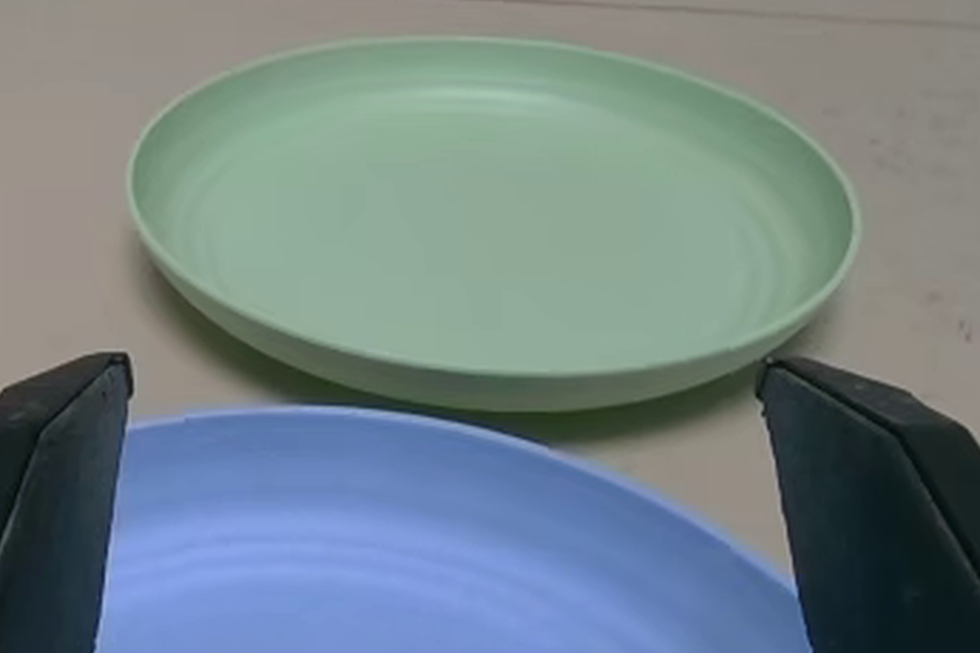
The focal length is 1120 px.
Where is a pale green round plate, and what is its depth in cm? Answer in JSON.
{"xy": [433, 222], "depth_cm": 31.5}
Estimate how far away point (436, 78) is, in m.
0.38
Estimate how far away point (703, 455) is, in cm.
24.3
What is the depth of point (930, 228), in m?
0.33
